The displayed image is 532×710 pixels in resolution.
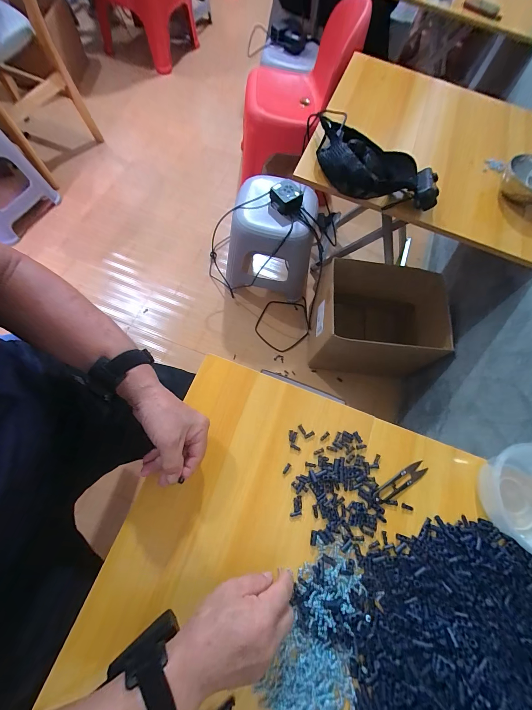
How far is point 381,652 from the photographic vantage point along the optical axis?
337mm

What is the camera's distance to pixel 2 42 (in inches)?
40.67

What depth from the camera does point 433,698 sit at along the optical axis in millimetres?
314

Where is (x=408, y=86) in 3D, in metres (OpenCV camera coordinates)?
(0.419, -0.791, 0.819)

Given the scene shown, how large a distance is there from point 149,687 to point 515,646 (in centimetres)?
43.1

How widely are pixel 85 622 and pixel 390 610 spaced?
1.240ft

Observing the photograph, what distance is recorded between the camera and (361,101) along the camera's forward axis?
0.86 m

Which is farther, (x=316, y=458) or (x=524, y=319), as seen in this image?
(x=524, y=319)

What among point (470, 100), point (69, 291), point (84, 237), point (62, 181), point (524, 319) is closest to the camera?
point (69, 291)

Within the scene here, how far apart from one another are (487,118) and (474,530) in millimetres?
1106

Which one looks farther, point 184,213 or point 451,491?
point 184,213

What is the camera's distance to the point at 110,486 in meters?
0.84

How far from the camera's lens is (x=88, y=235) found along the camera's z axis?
1.22 metres

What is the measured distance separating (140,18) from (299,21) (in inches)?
38.32

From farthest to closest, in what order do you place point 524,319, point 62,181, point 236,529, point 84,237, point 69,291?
point 62,181, point 84,237, point 524,319, point 236,529, point 69,291

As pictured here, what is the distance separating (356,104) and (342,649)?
129.6 cm

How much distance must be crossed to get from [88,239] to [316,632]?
58.12 inches

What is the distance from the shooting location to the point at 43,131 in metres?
1.37

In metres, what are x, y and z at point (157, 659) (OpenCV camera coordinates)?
(-0.101, 0.283, 0.258)

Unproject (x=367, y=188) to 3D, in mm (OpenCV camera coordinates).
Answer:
(228, -373, 625)

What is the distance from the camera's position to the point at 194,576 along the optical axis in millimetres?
364

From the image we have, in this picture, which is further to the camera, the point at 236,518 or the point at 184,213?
the point at 184,213

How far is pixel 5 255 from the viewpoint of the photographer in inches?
11.70
